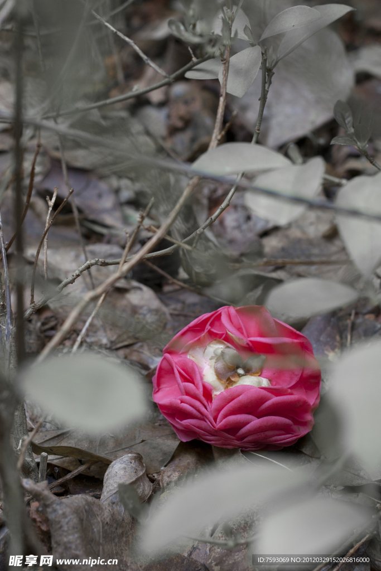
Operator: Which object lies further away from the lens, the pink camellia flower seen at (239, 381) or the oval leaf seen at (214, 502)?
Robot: pink camellia flower
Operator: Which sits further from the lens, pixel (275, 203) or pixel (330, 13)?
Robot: pixel (330, 13)
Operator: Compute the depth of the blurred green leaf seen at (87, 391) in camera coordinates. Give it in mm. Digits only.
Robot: 189
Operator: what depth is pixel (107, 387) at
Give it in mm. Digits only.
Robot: 194
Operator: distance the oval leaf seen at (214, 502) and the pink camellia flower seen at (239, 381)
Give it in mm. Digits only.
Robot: 157
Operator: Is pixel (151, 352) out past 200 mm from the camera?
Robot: Yes.
